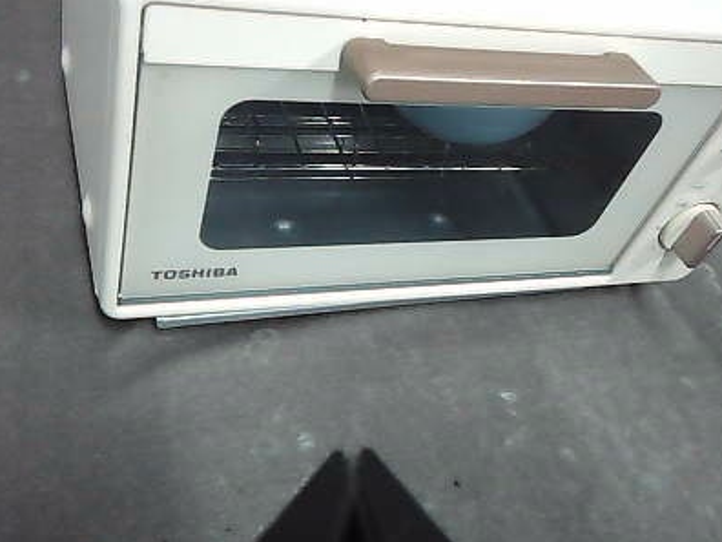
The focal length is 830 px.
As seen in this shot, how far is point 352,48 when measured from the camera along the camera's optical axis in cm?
31.2

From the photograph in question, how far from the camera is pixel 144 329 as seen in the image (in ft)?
1.44

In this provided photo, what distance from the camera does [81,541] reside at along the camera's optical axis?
355mm

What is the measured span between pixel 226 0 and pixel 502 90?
4.30 inches

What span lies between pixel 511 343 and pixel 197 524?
0.22 meters

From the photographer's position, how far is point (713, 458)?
485 millimetres

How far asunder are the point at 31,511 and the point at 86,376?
0.240ft

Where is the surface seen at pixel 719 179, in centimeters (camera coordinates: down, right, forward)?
(-5.1, 19.9, 46.4)

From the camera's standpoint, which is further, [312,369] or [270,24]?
[312,369]

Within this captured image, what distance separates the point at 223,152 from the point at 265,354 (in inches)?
5.49

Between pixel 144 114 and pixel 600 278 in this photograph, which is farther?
pixel 600 278

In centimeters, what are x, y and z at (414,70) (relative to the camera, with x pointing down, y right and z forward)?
(-7.4, 2.0, 30.7)

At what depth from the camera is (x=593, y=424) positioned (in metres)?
0.48

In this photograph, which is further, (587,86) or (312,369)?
(312,369)

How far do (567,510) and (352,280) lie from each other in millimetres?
165

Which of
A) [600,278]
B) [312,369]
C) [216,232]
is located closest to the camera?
[216,232]

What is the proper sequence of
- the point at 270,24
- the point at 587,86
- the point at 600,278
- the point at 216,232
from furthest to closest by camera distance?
the point at 600,278 → the point at 216,232 → the point at 587,86 → the point at 270,24

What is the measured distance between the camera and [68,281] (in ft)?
1.46

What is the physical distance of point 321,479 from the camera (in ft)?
0.36

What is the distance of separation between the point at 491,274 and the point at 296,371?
12.7cm

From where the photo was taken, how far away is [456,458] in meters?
0.44

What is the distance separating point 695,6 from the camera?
38.0 centimetres

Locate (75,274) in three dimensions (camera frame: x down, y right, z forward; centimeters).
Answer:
(0.2, -15.5, 44.9)
